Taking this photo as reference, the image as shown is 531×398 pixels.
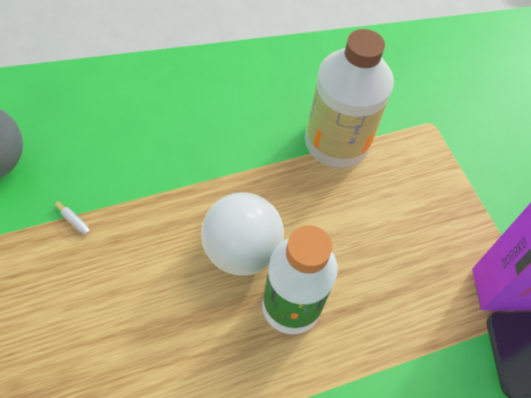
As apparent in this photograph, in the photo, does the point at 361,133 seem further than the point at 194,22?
No

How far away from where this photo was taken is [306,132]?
58.4 cm

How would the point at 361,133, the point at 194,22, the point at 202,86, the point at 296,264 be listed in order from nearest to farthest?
1. the point at 296,264
2. the point at 361,133
3. the point at 202,86
4. the point at 194,22

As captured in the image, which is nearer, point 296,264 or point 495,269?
point 296,264

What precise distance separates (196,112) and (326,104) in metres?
0.145

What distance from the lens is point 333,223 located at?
0.549 m

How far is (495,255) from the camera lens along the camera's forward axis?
19.26 inches

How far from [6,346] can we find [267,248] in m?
0.214

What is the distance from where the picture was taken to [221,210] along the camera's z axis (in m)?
0.477

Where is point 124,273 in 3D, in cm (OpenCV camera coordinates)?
(-11.7, 6.1, 51.1)

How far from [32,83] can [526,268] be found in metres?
0.474

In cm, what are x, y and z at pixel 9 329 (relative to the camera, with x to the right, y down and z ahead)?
(-19.9, 10.2, 48.0)

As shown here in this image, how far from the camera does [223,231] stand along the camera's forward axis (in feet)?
1.539

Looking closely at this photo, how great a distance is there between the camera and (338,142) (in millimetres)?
546

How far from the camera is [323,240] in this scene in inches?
16.26

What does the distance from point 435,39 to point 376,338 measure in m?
0.351

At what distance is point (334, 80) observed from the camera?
1.645ft
